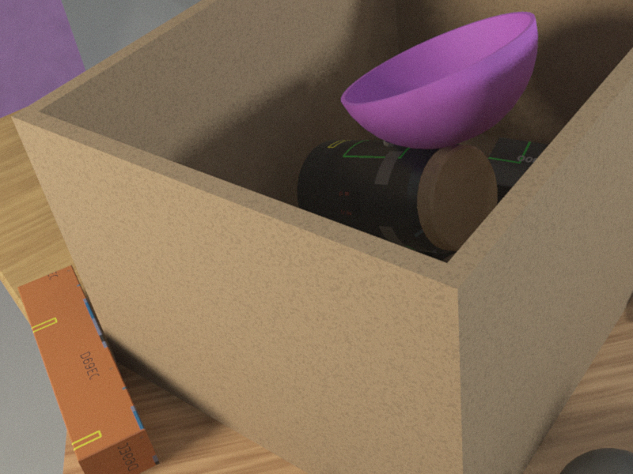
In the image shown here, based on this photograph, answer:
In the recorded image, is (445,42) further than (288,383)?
Yes

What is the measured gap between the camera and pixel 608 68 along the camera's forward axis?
67.0 centimetres

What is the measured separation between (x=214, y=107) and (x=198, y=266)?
0.193m

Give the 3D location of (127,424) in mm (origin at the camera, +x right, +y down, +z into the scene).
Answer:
(-122, 121, 532)

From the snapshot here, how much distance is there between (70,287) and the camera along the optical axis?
0.644 meters

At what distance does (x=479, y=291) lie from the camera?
0.352m

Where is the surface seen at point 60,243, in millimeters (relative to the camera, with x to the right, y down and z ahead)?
(-234, 6, 753)

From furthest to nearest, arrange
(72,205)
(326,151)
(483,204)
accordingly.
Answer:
(326,151)
(483,204)
(72,205)

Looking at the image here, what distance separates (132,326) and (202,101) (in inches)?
6.65

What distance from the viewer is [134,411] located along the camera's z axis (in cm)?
53.9

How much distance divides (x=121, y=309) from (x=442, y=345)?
27.5 centimetres

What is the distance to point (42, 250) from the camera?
2.456 feet

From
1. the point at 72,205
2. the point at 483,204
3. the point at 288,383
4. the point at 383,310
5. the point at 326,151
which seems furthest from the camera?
the point at 326,151

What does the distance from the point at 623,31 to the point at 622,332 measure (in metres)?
0.236

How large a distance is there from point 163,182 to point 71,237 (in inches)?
5.68

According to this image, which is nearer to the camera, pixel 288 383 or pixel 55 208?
pixel 288 383

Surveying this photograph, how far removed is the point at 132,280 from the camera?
52.1 centimetres

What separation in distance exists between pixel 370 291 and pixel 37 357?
1.722 m

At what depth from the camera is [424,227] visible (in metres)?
0.576

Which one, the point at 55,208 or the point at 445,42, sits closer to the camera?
the point at 55,208

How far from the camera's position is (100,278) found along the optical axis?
552 mm

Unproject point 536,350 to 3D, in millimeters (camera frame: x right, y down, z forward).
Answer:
(120, 62, 451)

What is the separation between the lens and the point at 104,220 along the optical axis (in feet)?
1.624
